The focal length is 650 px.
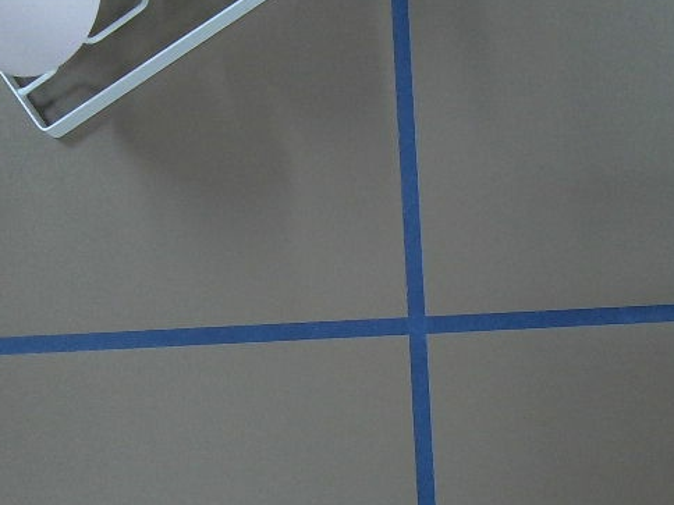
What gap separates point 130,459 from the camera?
0.372 metres

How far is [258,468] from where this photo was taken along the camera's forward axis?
366mm

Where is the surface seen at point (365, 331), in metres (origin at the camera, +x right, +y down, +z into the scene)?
(0.016, 0.046, 0.370)

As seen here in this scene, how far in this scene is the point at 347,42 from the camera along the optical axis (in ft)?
1.286

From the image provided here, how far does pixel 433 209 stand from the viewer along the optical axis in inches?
14.81

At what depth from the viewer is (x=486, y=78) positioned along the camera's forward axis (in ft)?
1.258

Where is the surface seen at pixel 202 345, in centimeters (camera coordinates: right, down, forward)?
(-7.7, 5.4, 37.6)

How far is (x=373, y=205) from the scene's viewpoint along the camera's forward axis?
37.9 cm

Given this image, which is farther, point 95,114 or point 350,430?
point 95,114

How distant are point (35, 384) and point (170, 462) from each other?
0.090 meters

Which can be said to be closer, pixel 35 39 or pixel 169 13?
pixel 35 39

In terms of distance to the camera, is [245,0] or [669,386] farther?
[245,0]

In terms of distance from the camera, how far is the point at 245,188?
1.265 ft

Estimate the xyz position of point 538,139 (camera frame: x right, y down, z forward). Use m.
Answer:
(0.118, -0.066, 0.377)

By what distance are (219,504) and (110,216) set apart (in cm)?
17.8

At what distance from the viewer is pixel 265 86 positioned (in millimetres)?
392

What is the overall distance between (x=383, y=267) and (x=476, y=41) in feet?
0.479

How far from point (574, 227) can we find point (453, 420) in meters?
0.132

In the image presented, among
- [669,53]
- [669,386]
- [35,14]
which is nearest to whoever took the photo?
[35,14]

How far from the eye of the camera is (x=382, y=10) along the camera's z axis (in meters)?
0.393

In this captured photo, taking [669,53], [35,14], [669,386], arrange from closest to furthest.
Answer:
[35,14] → [669,386] → [669,53]

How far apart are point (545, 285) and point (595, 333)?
3.9cm

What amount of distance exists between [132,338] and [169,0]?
0.661 feet
